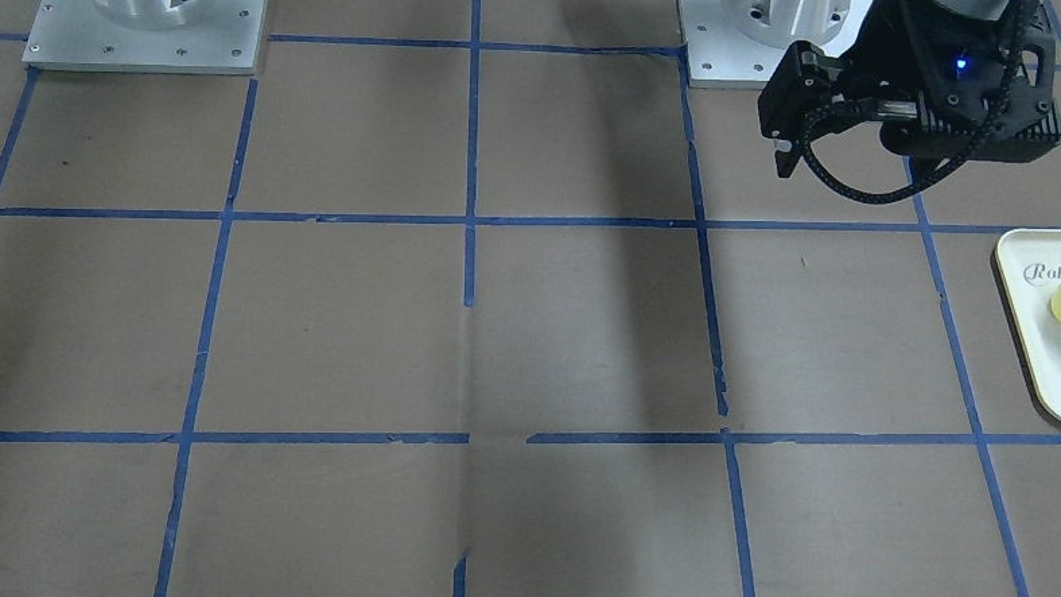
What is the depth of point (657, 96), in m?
1.07
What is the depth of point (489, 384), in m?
0.88
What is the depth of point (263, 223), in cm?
95.6
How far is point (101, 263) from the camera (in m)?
0.93
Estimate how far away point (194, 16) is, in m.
1.07
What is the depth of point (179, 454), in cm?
83.2
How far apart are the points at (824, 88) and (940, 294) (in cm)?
48.8
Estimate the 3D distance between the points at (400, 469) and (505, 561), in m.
0.12
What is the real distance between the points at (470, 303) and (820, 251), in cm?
36.8
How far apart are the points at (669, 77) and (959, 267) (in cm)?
37.9
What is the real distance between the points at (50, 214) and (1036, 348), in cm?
98.8
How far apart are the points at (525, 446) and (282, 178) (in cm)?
39.1
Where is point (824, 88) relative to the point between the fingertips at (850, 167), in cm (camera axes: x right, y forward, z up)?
-4.3, -8.5, 3.4
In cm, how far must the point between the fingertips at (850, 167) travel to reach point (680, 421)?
32.3
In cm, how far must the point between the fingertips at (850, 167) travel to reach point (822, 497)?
34.1
